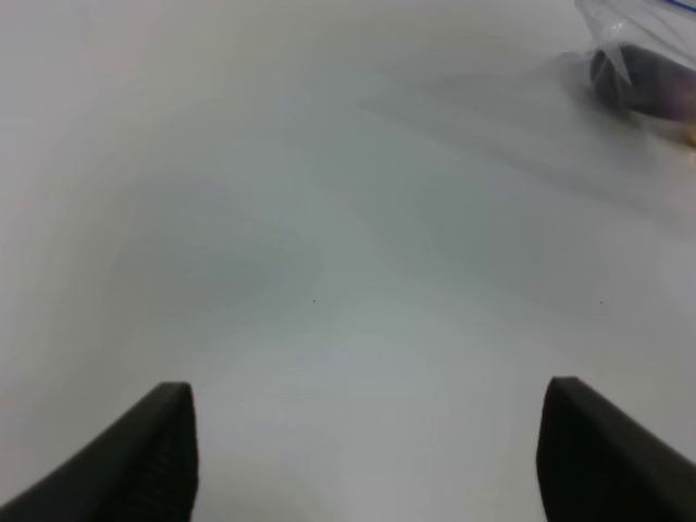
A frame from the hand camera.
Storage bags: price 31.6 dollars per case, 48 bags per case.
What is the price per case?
The price is 31.6 dollars per case.
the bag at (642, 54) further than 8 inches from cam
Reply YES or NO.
YES
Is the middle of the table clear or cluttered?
The middle of the table is clear, apart from a few tiny specks.
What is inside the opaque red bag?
The bag is clear plastic, not opaque red; something dark is in it.
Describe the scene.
A pale, smooth surface fills most of the view, with soft shadows and reflections on it. A clear plastic bag with something dark in it is partly visible at the top right. Two dark gripper fingers show at the bottom corners.
